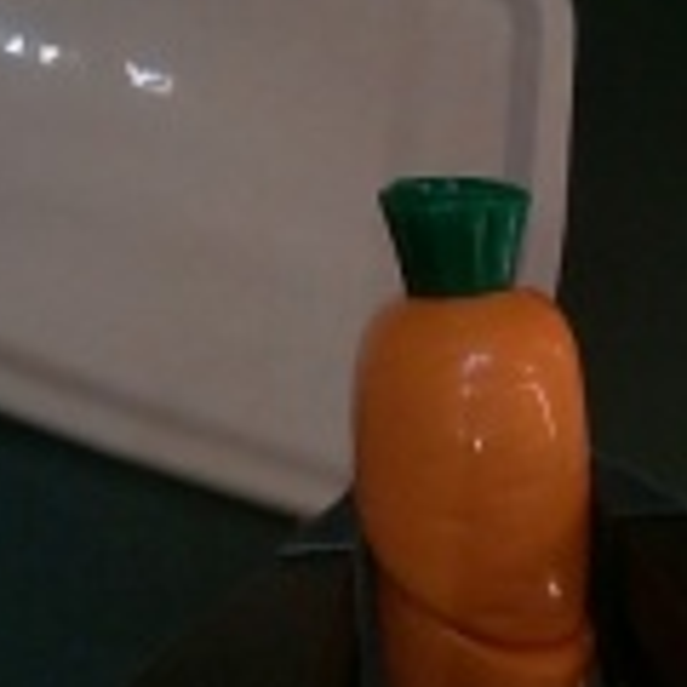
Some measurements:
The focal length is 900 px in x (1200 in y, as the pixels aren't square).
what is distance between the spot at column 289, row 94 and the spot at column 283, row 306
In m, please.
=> 0.051 meters or so.
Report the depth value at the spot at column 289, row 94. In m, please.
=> 0.289 meters.
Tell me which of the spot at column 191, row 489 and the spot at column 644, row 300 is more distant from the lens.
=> the spot at column 644, row 300
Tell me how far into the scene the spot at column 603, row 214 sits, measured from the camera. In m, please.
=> It's about 0.326 meters away.
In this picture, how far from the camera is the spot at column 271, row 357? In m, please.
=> Close to 0.276 meters.
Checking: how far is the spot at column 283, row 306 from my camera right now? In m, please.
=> 0.279 meters.
